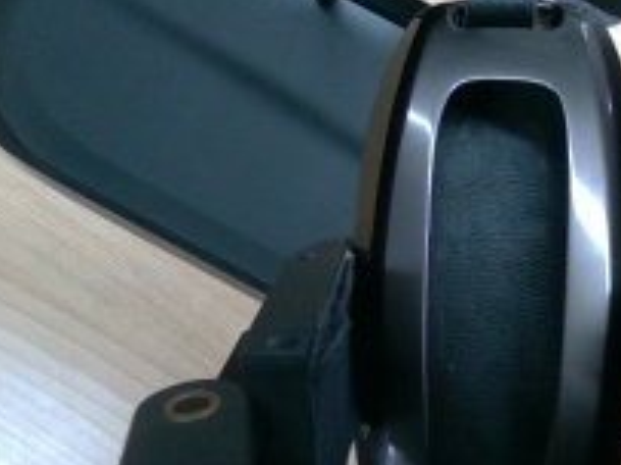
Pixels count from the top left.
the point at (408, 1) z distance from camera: 13 in
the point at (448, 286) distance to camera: 3 in
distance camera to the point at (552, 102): 3 in
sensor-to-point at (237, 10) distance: 14 in
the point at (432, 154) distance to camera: 3 in
